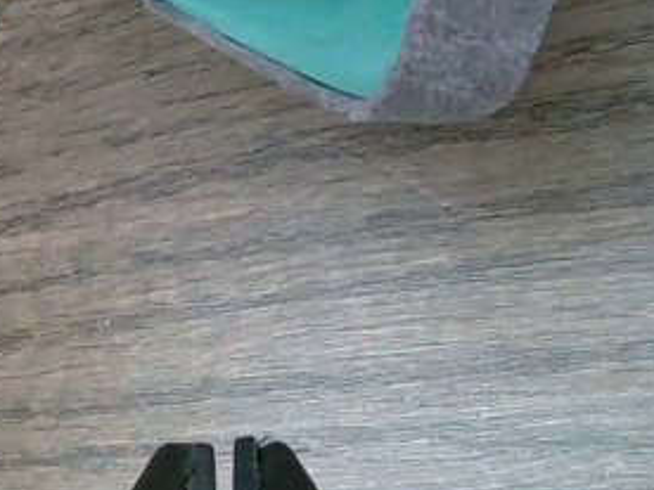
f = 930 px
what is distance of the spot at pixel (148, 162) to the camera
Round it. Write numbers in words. fifteen centimetres
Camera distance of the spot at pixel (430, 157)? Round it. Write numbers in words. fourteen centimetres
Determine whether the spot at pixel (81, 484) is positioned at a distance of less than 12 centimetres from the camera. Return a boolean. false
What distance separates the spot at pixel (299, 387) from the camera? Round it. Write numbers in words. sixteen centimetres
